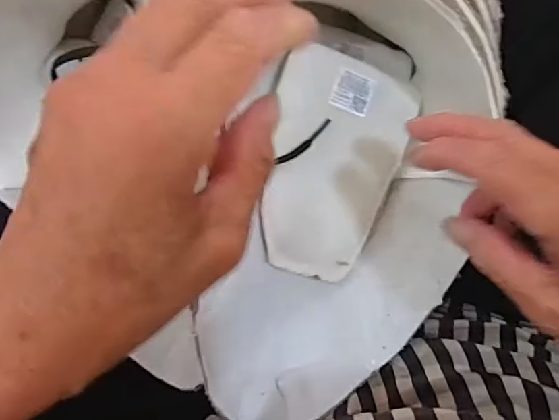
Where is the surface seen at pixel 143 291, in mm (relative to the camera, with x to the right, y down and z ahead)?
(-38, 22, 130)

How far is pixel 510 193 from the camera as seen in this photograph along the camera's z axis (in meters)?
0.19

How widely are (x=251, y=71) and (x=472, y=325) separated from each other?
23.5 cm

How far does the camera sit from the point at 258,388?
0.911 ft

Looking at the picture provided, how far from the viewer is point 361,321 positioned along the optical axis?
291 millimetres

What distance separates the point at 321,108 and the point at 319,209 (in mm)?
63

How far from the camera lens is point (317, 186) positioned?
29.5 cm

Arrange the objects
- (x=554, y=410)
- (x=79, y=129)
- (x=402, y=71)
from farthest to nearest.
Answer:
(x=402, y=71) > (x=554, y=410) > (x=79, y=129)

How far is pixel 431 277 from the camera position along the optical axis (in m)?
0.28

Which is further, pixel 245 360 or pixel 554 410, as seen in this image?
pixel 245 360

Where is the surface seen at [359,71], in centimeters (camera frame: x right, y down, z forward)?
(5.1, -8.8, 29.6)

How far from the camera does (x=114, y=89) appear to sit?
0.12 metres

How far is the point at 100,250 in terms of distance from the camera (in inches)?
4.78

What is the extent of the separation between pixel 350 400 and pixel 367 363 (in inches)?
0.91

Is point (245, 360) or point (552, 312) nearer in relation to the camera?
point (552, 312)

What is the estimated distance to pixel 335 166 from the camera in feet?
0.97

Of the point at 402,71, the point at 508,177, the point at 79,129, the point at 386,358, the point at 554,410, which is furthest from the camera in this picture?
the point at 402,71

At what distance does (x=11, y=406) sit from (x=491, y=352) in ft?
0.79

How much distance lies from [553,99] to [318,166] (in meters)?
0.14

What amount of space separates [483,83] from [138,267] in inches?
8.20

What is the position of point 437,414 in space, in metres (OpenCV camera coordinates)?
(0.067, 0.087, 0.202)

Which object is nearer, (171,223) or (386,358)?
(171,223)

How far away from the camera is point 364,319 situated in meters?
0.29
